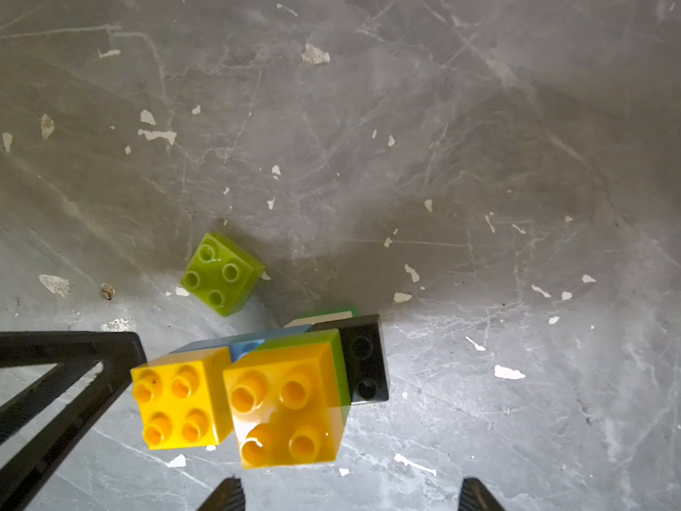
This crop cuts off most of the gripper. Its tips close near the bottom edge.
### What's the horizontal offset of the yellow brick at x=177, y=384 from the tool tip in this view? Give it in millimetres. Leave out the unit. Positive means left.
64

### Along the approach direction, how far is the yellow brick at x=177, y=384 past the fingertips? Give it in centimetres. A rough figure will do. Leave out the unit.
4

